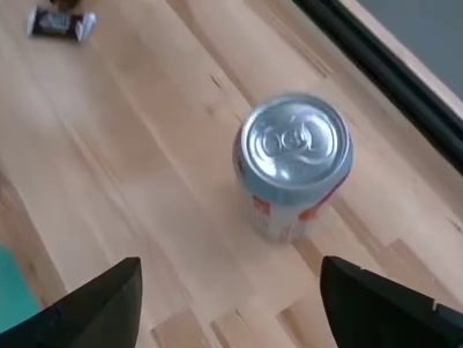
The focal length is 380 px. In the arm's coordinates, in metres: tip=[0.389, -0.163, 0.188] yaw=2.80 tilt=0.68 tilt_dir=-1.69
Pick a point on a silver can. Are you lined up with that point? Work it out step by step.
Silver can: at (292, 152)
Going straight down, the gripper lands at: (258, 305)
Error right in the image ≈ 0.024 m
Error up in the image ≈ 0.069 m
Image right, in the arm's axes = (cos(yaw), sin(yaw)) = (cos(2.80), sin(2.80)) = (-0.942, 0.335)
Image up, in the arm's axes = (-sin(yaw), cos(yaw)) = (-0.335, -0.942)
Move = error right × image right + error up × image up = 0.024 × (-0.942, 0.335) + 0.069 × (-0.335, -0.942) = (-0.046, -0.057) m
Target = tip + move = (0.389, -0.163) + (-0.046, -0.057) = (0.343, -0.220) m
Length of the move = √((-0.046)² + (-0.057)²) = 0.073 m
Lined up (within 0.02 m)? 0.073 ≥ 0.02, so no
